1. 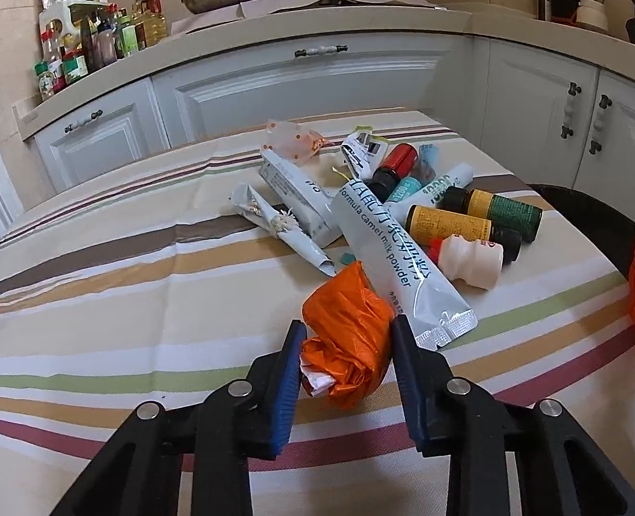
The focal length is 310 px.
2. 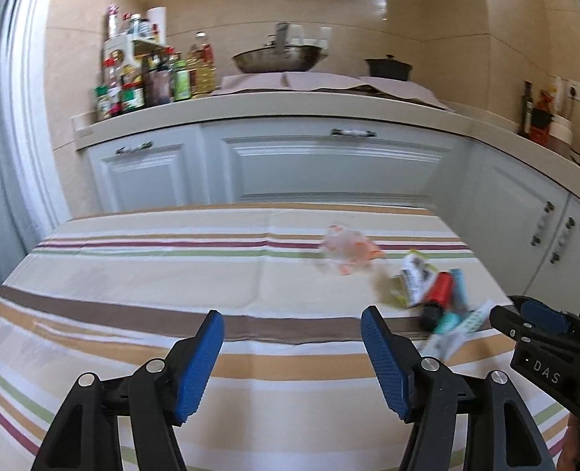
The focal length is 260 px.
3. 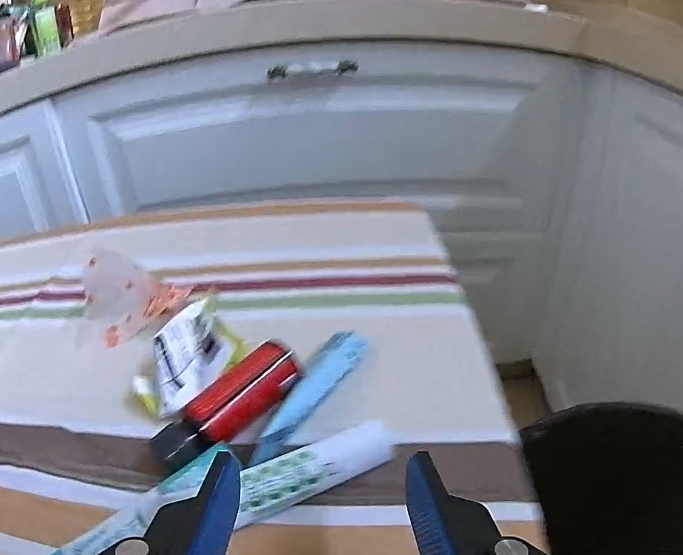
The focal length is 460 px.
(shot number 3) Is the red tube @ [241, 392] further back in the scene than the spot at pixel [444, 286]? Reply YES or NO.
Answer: NO
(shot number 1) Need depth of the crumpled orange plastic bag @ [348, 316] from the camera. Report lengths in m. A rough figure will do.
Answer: 0.11 m
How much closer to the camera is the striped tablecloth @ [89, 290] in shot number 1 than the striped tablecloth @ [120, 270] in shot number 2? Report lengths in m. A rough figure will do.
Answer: 0.07 m
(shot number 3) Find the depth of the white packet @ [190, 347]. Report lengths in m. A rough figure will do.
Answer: 0.19 m
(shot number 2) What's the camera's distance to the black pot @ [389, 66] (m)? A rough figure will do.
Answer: 0.73 m
